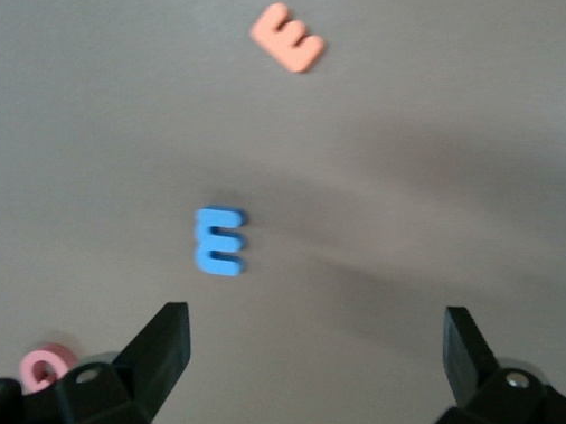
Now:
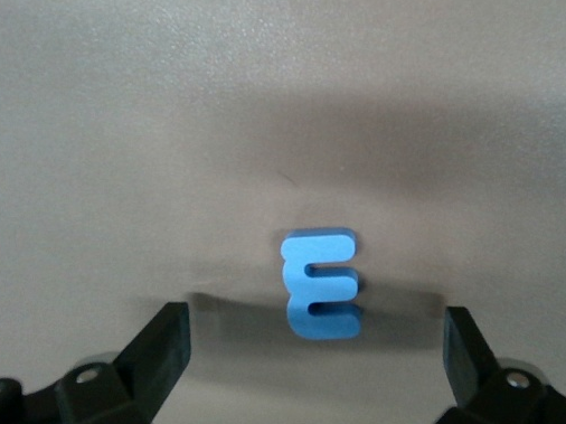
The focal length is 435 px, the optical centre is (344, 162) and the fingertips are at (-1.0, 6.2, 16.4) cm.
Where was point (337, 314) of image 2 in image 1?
[225, 260]
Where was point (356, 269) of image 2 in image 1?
[241, 233]
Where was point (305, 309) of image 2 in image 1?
[206, 253]
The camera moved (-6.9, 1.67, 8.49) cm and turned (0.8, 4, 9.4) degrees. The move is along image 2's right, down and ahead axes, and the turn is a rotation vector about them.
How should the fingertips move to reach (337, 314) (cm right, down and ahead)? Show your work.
Match in image 1: (225, 260)
Lens distortion: small
Corrected for the turn = (225, 260) rotated by (-0.8, -4, -9.4) degrees = (210, 290)
Disparity in x = 210 - 337 = -127 px
Pixels from centre = 210 - 344 = -134 px
Depth = (focal length · move right - pixels from centre · move ahead) / disparity = (435 · (-6.9) - (-134) · 8.49) / (-127) = (-3001.5 - (-1137.66)) / (-127) = -1863.84 / (-127) = 14.7 cm
Right of the camera = (x - centre x) · depth / focal length = (337 - 344) · 14.7 / 435 = -0.2 cm
Down from the camera = (y - centre y) · depth / focal length = (314 - 162) · 14.7 / 435 = 5.1 cm
Offset = (right, down, depth) - fingertips = (-0.2, 5.1, 14.7) - (-1.0, 6.2, 16.4) = (0.8, -1.1, -1.7) cm
If I closed now, would that point be between the fingertips? maybe
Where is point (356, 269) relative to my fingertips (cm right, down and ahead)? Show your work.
Match in image 1: (241, 233)
Lens distortion: small
Corrected for the turn = (241, 233) rotated by (-0.8, -4, -9.4) degrees = (222, 259)
Disparity in x = 222 - 356 = -134 px
Pixels from centre = 222 - 344 = -122 px
Depth = (focal length · move right - pixels from centre · move ahead) / disparity = (435 · (-6.9) - (-122) · 8.49) / (-134) = (-3001.5 - (-1035.78)) / (-134) = -1965.72 / (-134) = 14.7 cm
Right of the camera = (x - centre x) · depth / focal length = (356 - 344) · 14.7 / 435 = 0.4 cm
Down from the camera = (y - centre y) · depth / focal length = (269 - 162) · 14.7 / 435 = 3.6 cm
Offset = (right, down, depth) - fingertips = (0.4, 3.6, 14.7) - (-1.0, 6.2, 16.4) = (1.4, -2.6, -1.7) cm
If I closed now, would that point be between the fingertips? no
